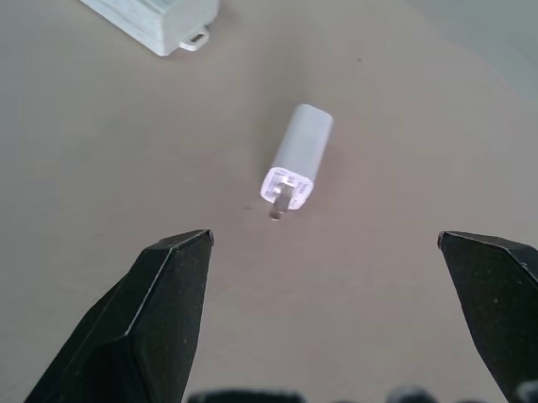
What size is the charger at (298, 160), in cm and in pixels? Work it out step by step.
Physical size ≈ 6.8 cm
Opposite edges: (273, 218), (321, 111)
Size in the image = √((321 − 273)² + (218 − 111)²) = 117 px
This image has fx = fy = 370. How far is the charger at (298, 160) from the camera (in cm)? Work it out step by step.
Depth = focal length × physical size / size in the image = 370 × 6.8 / 117 = 21.5 cm
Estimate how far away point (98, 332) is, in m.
0.059
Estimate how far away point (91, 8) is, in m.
0.234
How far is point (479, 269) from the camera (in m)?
0.084
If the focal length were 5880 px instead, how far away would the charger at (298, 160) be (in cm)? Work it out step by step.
Depth = focal length × physical size / size in the image = 5880 × 6.8 / 117 = 341.7 cm
